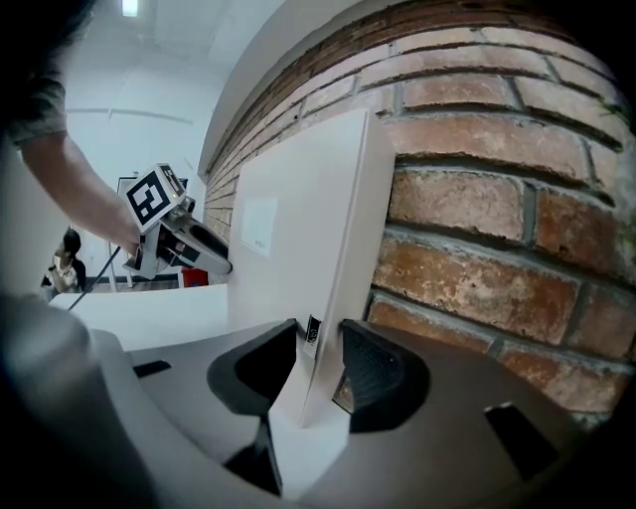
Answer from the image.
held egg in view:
NO
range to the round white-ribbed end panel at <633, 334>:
no round white-ribbed end panel in this image
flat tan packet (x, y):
no flat tan packet visible
